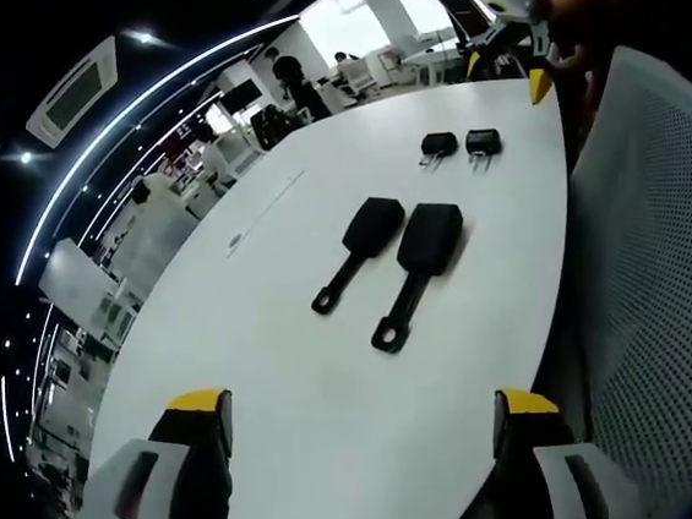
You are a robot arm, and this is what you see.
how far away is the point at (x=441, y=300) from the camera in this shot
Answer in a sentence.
The camera is separated from the point at (x=441, y=300) by 0.21 m.
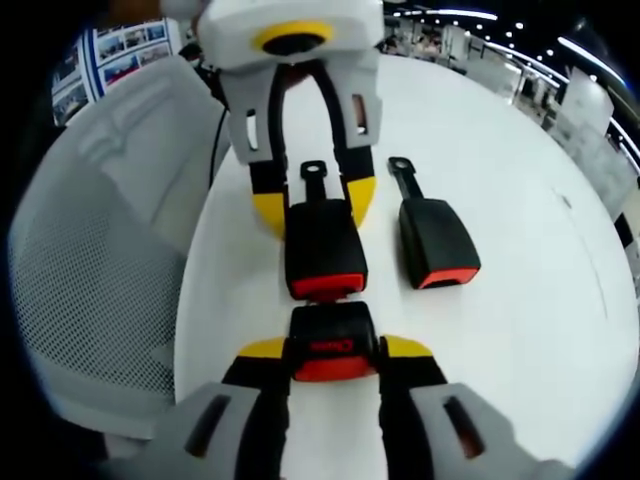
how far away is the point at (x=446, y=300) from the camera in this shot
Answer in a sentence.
The camera is separated from the point at (x=446, y=300) by 0.14 m.
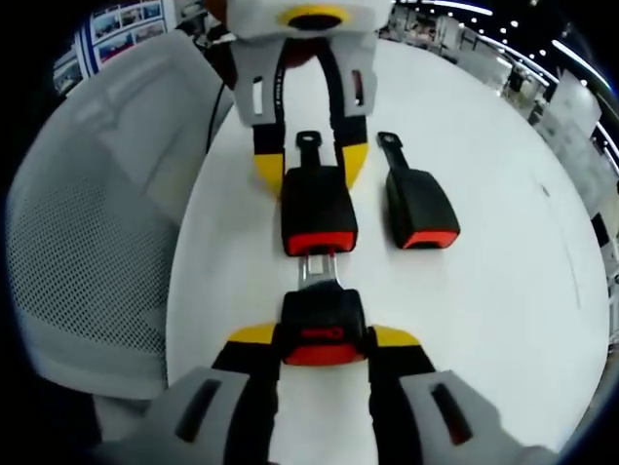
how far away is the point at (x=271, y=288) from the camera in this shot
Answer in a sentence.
The camera is separated from the point at (x=271, y=288) by 0.14 m.
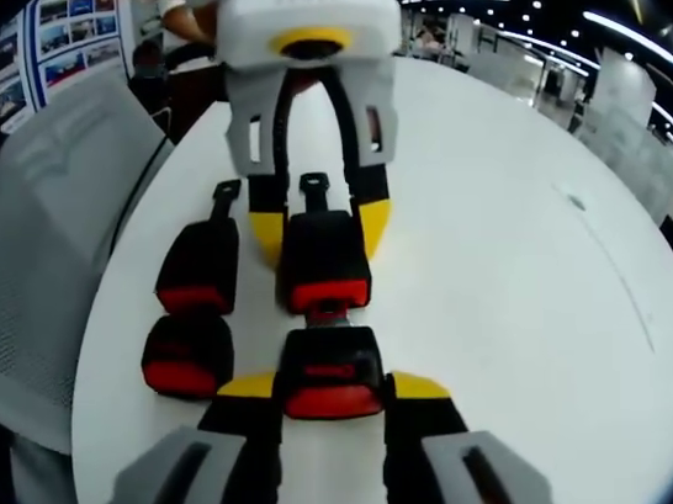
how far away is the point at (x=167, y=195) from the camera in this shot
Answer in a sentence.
The camera is separated from the point at (x=167, y=195) by 0.25 m.
